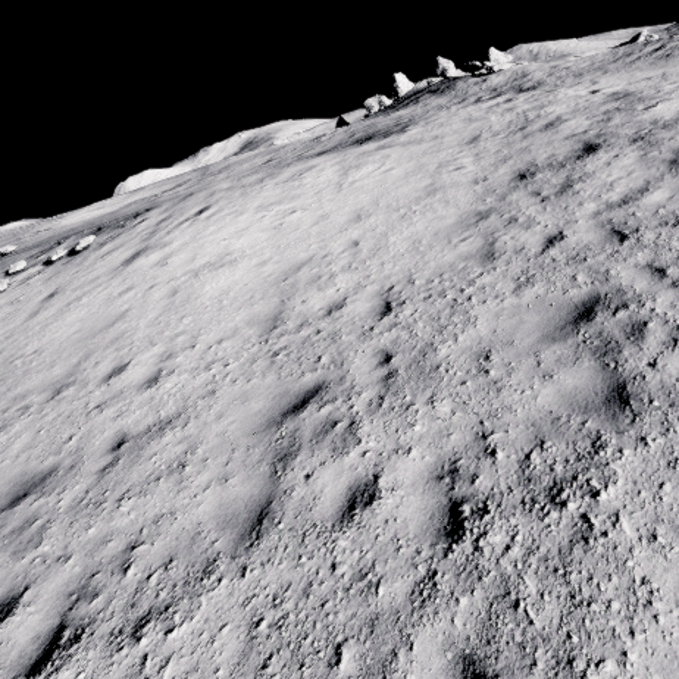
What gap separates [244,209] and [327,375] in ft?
26.9

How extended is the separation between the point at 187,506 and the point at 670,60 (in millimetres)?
28907

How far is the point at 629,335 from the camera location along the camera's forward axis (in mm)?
5529

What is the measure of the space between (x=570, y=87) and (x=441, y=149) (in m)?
14.2

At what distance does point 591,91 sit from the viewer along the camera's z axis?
1914 cm

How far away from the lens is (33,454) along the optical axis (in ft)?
25.7

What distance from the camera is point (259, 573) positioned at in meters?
4.72

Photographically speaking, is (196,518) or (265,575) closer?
(265,575)

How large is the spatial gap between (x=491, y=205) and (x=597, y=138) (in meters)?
4.71

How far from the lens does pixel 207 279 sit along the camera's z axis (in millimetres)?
10720

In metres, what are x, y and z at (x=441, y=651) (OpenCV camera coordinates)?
(0.79, 2.39, 3.59)

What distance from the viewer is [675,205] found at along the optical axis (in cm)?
775

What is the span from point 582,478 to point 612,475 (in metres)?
0.26

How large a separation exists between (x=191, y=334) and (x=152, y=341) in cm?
85

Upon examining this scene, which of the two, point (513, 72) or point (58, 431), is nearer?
point (58, 431)

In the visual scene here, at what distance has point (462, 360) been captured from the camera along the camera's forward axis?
6.24 metres

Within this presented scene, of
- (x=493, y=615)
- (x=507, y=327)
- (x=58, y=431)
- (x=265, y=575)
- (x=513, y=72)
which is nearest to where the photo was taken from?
(x=493, y=615)

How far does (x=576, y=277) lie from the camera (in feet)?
22.7

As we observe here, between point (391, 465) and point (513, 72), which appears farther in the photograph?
point (513, 72)

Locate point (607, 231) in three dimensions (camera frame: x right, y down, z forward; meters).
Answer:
(4.66, -1.88, 7.74)

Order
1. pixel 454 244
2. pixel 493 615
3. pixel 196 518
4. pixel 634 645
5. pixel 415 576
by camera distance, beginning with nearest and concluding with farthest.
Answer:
pixel 634 645 < pixel 493 615 < pixel 415 576 < pixel 196 518 < pixel 454 244

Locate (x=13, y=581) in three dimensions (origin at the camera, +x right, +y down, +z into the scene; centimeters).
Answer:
(-371, 277, 581)

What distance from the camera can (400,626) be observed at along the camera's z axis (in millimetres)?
3853
